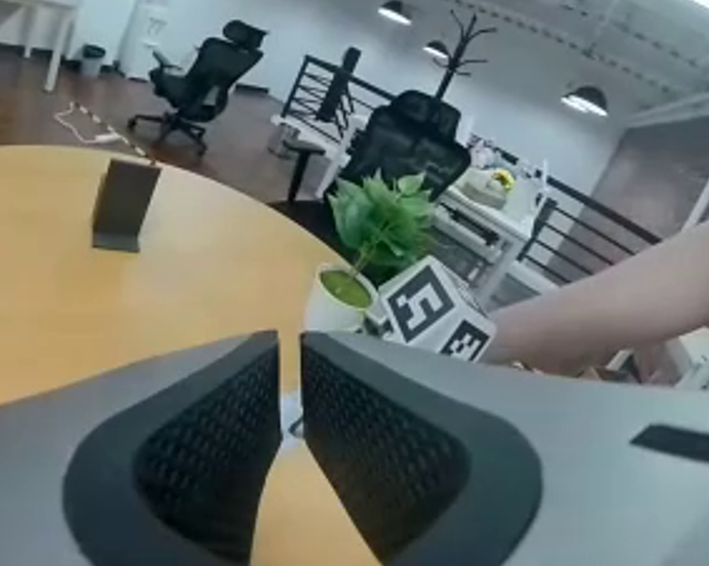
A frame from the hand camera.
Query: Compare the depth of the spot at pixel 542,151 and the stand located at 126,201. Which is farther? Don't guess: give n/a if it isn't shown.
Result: The spot at pixel 542,151.
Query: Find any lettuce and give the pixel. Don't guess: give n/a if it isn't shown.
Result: n/a
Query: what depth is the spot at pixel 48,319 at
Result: ~42 cm.
